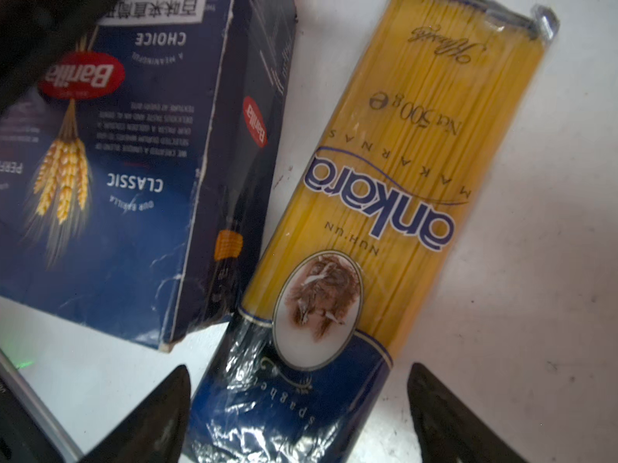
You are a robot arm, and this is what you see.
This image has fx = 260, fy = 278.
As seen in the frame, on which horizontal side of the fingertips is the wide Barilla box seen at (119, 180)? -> left
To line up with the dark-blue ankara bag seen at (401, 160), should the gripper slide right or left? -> right
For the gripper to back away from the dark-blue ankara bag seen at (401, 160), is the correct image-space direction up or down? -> down
